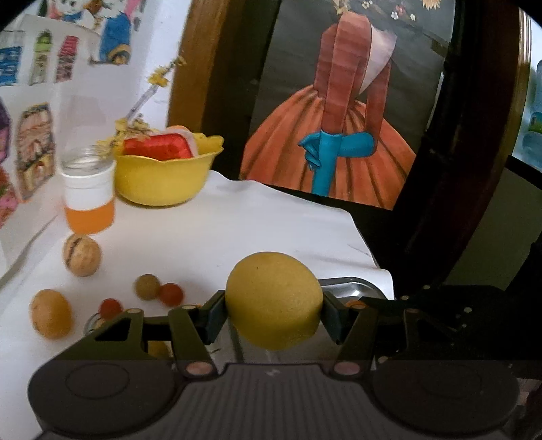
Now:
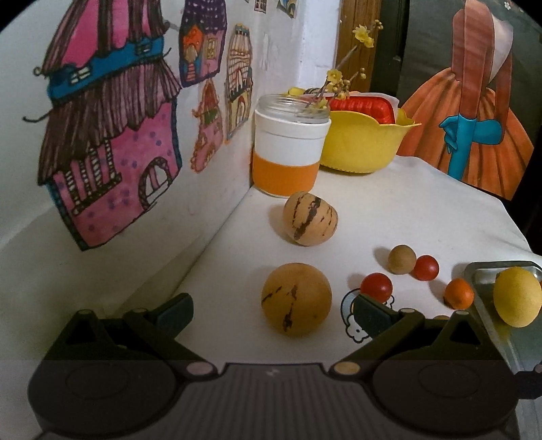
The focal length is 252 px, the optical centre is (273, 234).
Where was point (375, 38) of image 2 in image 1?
[210, 68]
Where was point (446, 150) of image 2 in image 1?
[308, 168]
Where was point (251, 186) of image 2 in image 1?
[68, 226]
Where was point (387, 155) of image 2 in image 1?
[186, 187]
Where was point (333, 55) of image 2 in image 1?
[170, 90]
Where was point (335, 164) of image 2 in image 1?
[140, 200]
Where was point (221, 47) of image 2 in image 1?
[6, 139]
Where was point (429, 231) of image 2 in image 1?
[211, 257]
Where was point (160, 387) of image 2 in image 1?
on the gripper
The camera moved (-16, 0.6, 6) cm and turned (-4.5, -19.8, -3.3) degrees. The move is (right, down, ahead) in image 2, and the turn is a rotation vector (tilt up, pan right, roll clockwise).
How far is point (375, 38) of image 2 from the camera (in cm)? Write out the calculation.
Match in image 1: (210, 68)
Lens distortion: too large to triangulate
Depth by eye ≈ 34.5 cm
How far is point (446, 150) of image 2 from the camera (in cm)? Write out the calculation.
Match in image 1: (308, 168)
Lens distortion: too large to triangulate
Depth by eye ≈ 61.9 cm
